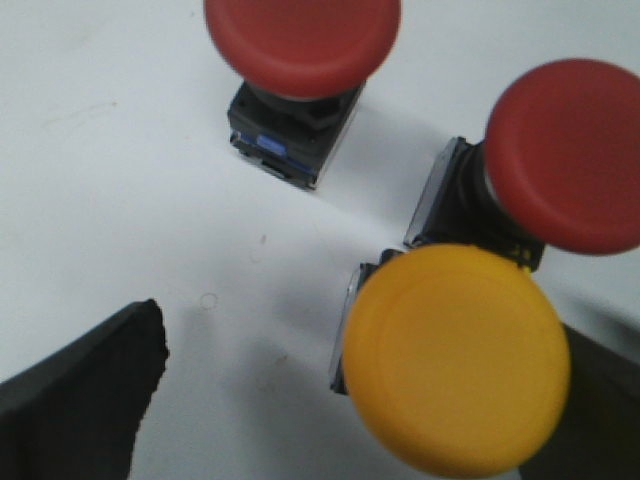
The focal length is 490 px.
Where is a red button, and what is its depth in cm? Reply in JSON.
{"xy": [563, 140], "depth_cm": 9.1}
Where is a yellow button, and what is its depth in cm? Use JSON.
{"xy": [456, 357], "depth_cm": 8.2}
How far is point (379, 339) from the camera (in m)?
0.083
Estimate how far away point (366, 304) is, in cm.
8.8
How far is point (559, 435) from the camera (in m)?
0.084
